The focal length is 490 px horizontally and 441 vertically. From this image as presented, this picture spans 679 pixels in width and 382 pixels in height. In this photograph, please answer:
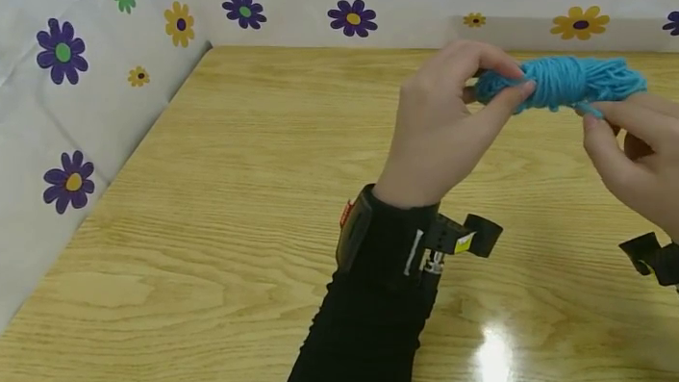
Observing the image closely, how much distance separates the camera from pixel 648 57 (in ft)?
2.00

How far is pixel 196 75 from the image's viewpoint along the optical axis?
723mm

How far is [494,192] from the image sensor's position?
1.636ft

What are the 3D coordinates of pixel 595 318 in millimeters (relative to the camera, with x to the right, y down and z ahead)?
(214, 119, 403)

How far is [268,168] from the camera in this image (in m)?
0.57

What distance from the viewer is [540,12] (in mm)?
569

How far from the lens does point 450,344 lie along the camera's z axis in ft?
1.35

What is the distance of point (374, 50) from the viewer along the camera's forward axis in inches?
27.09

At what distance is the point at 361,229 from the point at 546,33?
1.547 feet

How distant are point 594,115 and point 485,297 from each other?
0.22 meters

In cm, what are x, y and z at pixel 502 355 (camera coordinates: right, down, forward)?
(13.0, 14.4, 39.7)

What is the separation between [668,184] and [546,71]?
0.339ft

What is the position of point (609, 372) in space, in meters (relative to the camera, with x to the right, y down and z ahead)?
(0.207, 0.155, 0.373)

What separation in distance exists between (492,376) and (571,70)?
26.5 centimetres

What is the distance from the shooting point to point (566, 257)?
17.38 inches

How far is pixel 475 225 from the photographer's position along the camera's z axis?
335 millimetres

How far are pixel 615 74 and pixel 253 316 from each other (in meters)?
0.36

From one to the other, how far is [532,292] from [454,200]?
0.13m
